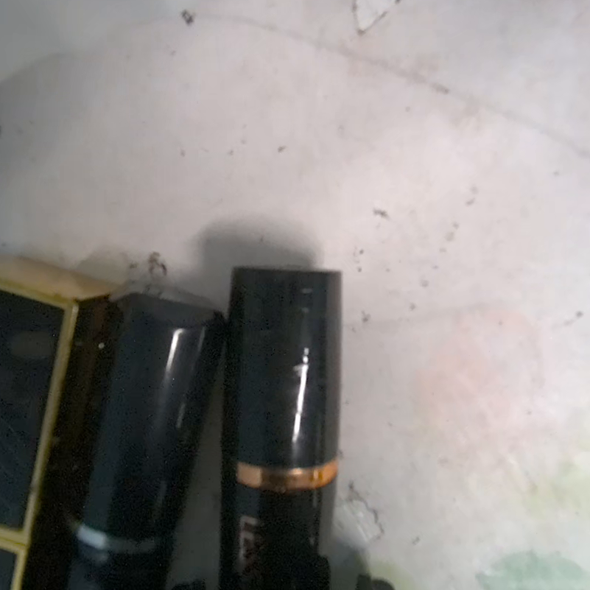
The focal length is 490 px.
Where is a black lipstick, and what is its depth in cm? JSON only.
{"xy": [283, 349], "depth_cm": 7.6}
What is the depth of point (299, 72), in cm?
8.6
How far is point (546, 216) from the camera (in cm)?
8.7
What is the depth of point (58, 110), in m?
0.09
